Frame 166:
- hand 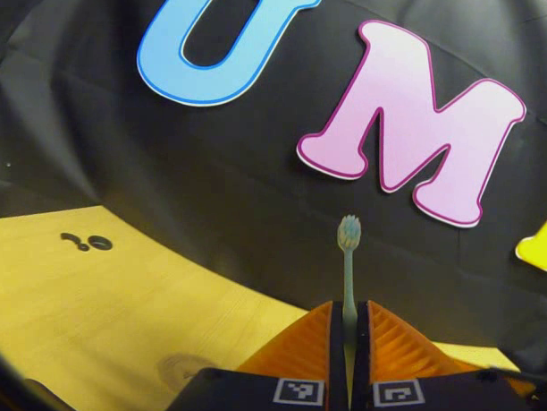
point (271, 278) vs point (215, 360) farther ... point (271, 278)
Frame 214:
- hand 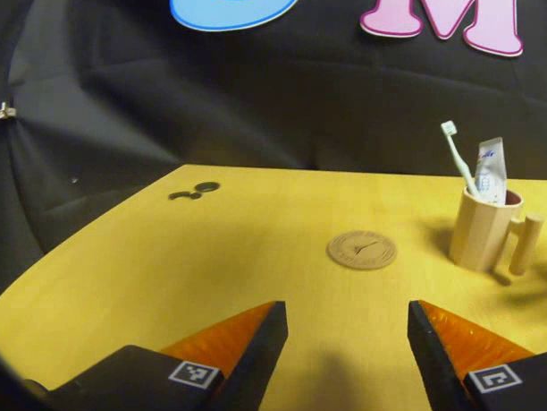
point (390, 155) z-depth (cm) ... 56.8
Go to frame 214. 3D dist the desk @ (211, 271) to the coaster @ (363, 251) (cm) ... 18.5
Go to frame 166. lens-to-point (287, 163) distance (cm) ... 47.7
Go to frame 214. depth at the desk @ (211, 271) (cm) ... 32.2
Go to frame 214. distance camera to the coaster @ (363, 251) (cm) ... 33.7
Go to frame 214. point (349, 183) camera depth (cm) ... 55.9
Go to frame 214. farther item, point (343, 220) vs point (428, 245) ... point (343, 220)
